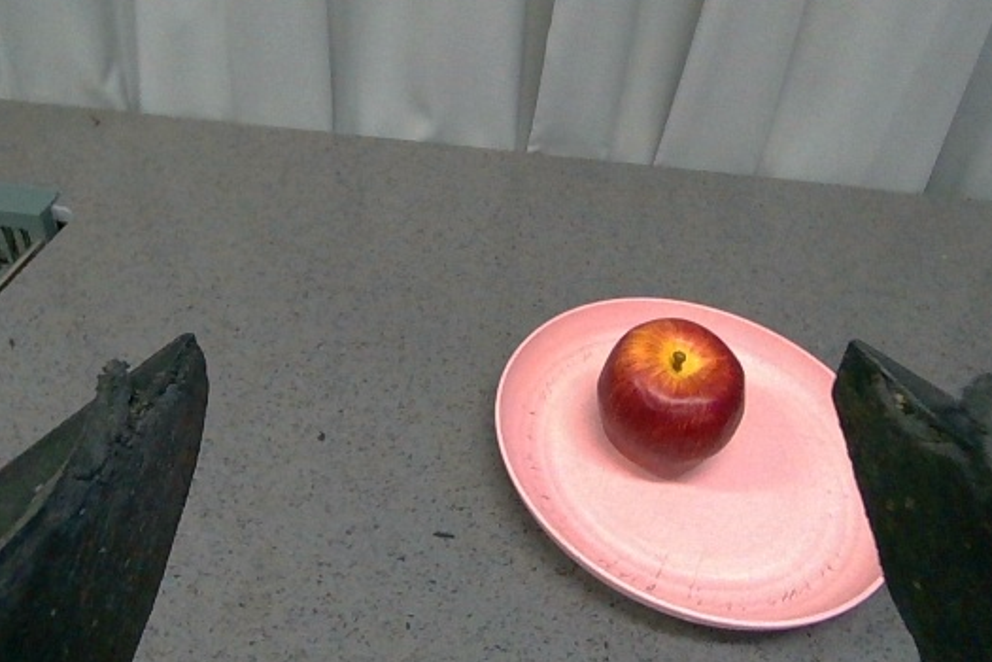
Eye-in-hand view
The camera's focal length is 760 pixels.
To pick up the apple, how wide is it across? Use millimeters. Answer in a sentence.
I'd put it at 74 mm.
